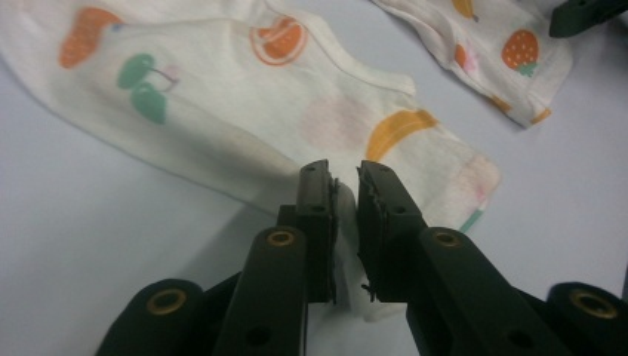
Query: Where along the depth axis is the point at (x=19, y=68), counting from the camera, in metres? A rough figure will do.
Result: ~0.13 metres
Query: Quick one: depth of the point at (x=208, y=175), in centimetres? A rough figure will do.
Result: ~12 centimetres
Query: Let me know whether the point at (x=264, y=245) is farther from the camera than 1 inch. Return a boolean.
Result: true
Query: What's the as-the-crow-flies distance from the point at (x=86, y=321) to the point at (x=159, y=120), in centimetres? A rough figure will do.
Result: ~7 centimetres
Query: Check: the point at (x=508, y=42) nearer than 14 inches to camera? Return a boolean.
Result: true
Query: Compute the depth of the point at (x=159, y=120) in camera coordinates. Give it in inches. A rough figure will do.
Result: ~5 inches
